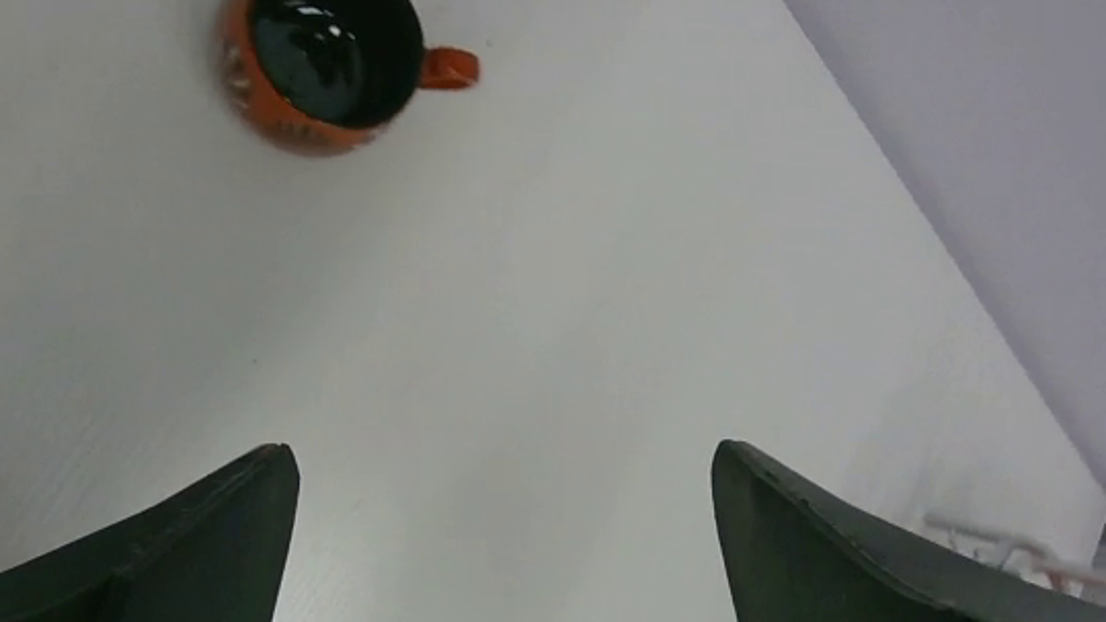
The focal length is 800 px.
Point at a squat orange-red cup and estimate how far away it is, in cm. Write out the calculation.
Position in the image: (325, 52)
Opposite edges: (230, 98), (408, 1)
Size in the image = √((408 - 230)² + (98 - 1)²) = 203 px
Physical size ≈ 8.4 cm
Distance = focal length · physical size / size in the image = 800 · 8.4 / 203 = 33.1 cm
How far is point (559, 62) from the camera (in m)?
0.443
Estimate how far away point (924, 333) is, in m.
0.644
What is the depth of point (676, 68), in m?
0.490
